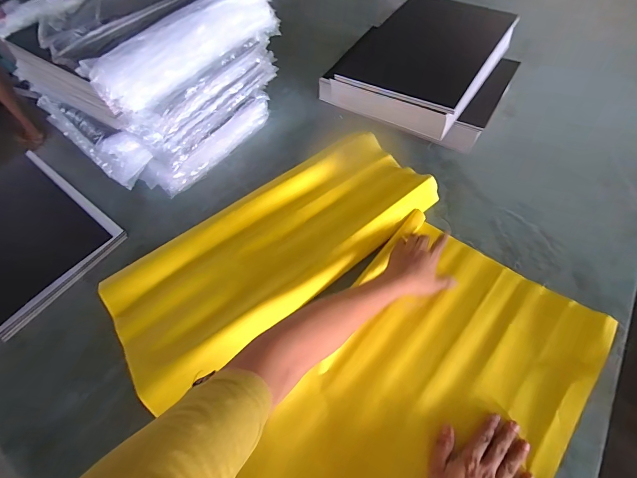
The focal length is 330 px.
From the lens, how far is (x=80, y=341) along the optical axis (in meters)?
0.59

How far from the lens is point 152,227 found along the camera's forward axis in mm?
685

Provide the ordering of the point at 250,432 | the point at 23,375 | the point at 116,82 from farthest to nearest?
the point at 23,375, the point at 116,82, the point at 250,432

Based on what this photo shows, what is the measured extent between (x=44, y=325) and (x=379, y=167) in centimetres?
70.6

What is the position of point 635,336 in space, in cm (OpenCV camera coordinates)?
(111.7, 34.3, 115.0)

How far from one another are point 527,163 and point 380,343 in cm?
49.0

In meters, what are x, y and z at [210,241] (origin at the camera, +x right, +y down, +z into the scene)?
(-0.197, 0.004, 0.596)

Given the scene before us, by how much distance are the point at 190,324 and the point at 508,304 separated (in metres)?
0.50

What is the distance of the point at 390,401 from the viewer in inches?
18.28

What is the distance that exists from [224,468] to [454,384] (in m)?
0.35

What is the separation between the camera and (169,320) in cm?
52.0

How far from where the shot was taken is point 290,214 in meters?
0.61

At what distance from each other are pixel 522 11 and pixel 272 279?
1390 mm

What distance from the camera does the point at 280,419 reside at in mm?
450

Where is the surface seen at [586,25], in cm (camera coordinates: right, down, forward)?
(90.9, -72.5, 110.8)

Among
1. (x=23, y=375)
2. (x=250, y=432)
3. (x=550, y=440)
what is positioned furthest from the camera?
(x=23, y=375)

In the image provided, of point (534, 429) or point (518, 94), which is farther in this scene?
point (518, 94)

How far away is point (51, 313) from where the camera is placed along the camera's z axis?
0.62m

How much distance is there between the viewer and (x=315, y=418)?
45.6 centimetres

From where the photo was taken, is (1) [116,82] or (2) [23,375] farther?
(2) [23,375]

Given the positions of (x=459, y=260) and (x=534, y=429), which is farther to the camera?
(x=459, y=260)

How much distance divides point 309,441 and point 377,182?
44.0 centimetres

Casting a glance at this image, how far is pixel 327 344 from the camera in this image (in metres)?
0.40
